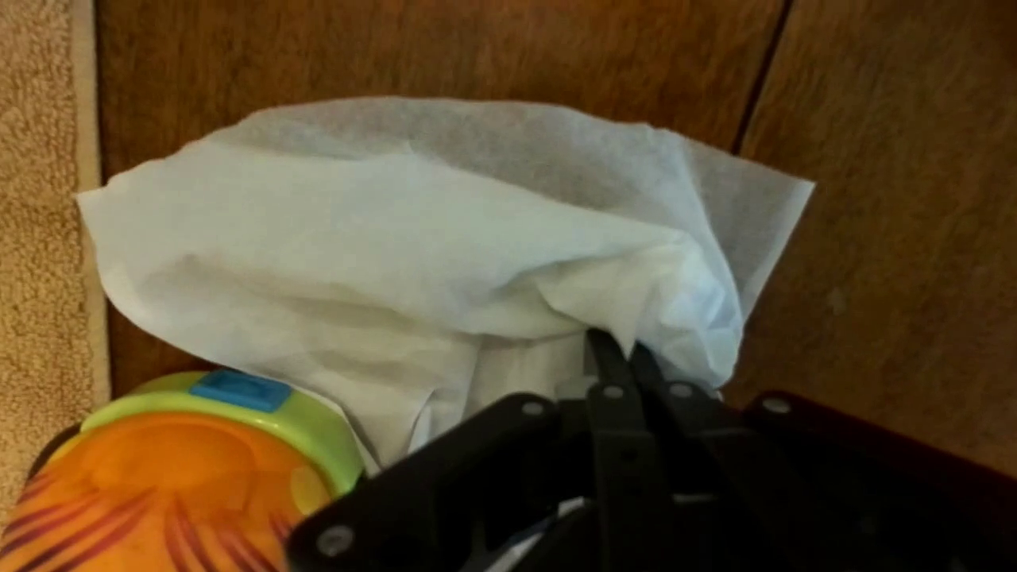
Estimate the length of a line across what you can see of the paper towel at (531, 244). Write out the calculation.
Real span: about 18.9 cm
Endpoints: (140, 327), (813, 185)
Apparent span = sqrt((813 - 140)^2 + (327 - 185)^2) = 688 px
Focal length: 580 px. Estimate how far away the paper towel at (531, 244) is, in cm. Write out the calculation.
Depth = focal length * real span / apparent span = 580 * 18.9 / 688 = 15.9 cm
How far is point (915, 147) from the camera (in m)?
0.15
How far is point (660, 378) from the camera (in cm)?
13.8
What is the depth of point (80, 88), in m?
0.15
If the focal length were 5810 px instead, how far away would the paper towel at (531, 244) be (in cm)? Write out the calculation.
Depth = focal length * real span / apparent span = 5810 * 18.9 / 688 = 159.6 cm
